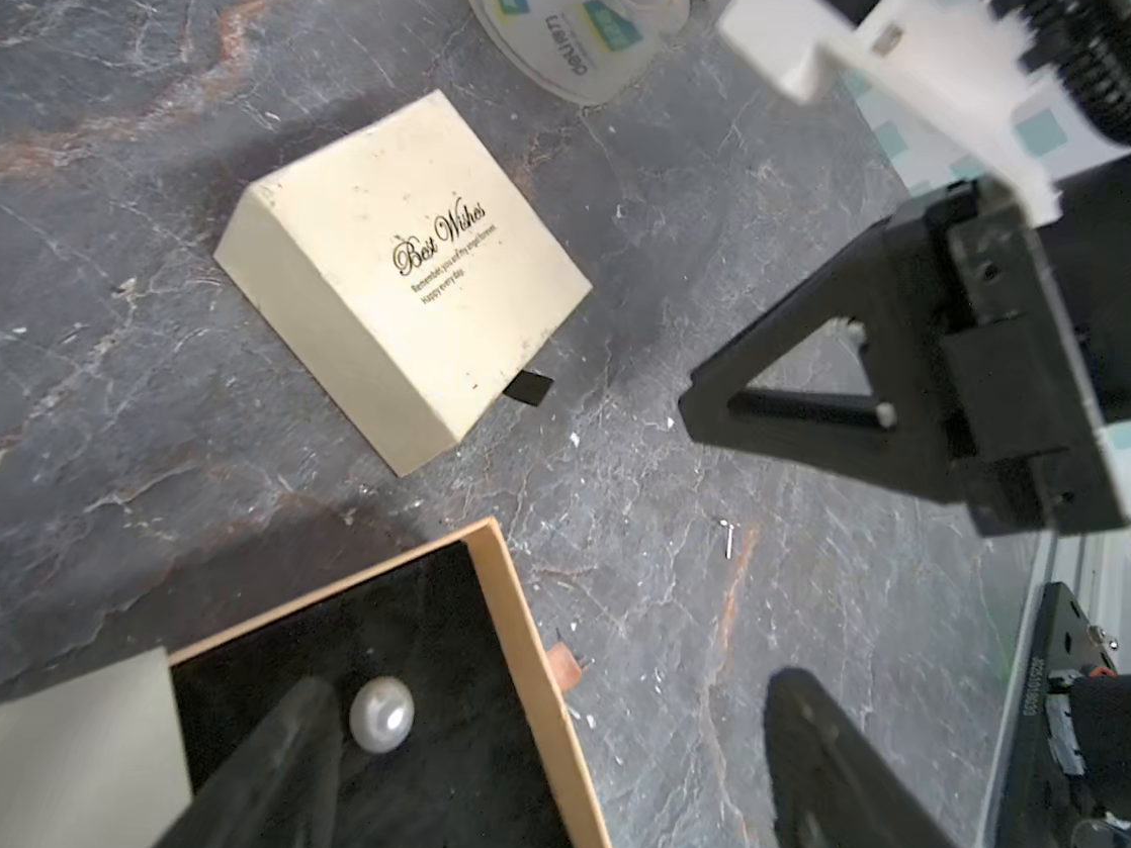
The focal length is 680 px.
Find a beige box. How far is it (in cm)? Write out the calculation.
Position in the image: (388, 248)
Edges: (310, 154), (504, 385)
Size in the image = sqrt((504 - 310)^2 + (385 - 154)^2) = 302 px
Physical size: about 7.7 cm
Depth = focal length * physical size / size in the image = 680 * 7.7 / 302 = 17.3 cm
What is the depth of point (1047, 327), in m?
0.14
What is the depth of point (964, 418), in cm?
16.3
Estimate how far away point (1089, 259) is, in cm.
15.2
